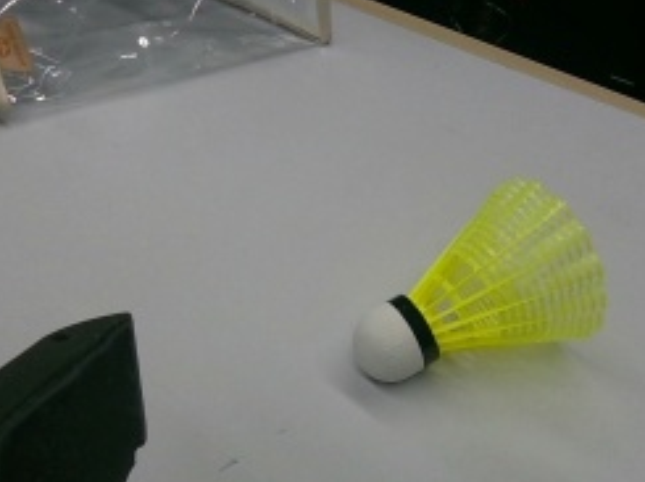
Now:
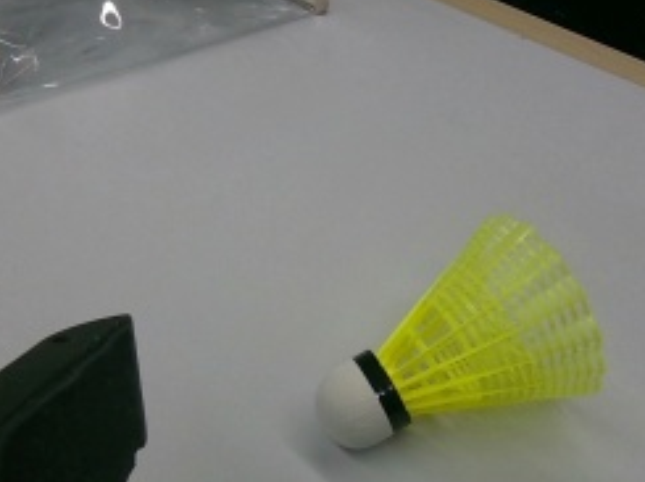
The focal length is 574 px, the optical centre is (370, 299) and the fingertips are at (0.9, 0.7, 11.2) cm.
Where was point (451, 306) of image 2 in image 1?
[472, 252]
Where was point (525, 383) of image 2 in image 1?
[538, 316]
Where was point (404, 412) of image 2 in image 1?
[434, 345]
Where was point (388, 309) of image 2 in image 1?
[407, 276]
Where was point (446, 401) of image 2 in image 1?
[469, 336]
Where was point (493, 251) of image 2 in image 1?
[507, 206]
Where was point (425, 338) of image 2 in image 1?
[450, 279]
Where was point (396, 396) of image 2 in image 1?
[427, 330]
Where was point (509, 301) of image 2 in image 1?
[523, 243]
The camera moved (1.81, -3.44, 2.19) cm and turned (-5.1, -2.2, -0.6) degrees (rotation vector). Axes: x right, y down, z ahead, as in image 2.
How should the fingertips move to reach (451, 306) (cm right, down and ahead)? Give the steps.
Match in image 1: (472, 252)
Lens distortion: small
Without the rotation = (472, 252) rotated by (5.1, 2.2, 0.6) degrees = (497, 201)
Disparity in y = 201 − 306 = -105 px
Pixels from centre = 201 − 299 = -98 px
Depth = (focal length × move down − pixels from centre × move ahead) / disparity = (574 × (-3.44) − (-98) × 2.19) / (-105) = (-1974.56 − (-214.62)) / (-105) = -1759.94 / (-105) = 16.8 cm
Right of the camera = (x − centre x) × depth / focal length = (451 − 370) × 16.8 / 574 = 2.4 cm
Down from the camera = (y − centre y) × depth / focal length = (306 − 299) × 16.8 / 574 = 0.2 cm
From the fingertips = (right, down, depth) − fingertips = (2.4, 0.2, 16.8) − (0.9, 0.7, 11.2) = (1.5, -0.5, 5.6) cm
Between the fingers? no
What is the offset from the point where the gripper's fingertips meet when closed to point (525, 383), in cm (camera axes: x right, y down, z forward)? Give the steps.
Match in image 1: (538, 316)
Lens distortion: small
Without the rotation = (538, 316) rotated by (5.1, 2.2, 0.6) degrees = (563, 267)
Disparity in y = 267 − 383 = -116 px
Pixels from centre = 267 − 299 = -32 px
Depth = (focal length × move down − pixels from centre × move ahead) / disparity = (574 × (-3.44) − (-32) × 2.19) / (-116) = (-1974.56 − (-70.08)) / (-116) = -1904.48 / (-116) = 16.4 cm
Right of the camera = (x − centre x) × depth / focal length = (525 − 370) × 16.4 / 574 = 4.4 cm
Down from the camera = (y − centre y) × depth / focal length = (383 − 299) × 16.4 / 574 = 2.4 cm
From the fingertips = (right, down, depth) − fingertips = (4.4, 2.4, 16.4) − (0.9, 0.7, 11.2) = (3.5, 1.7, 5.2) cm
Between the fingers? no
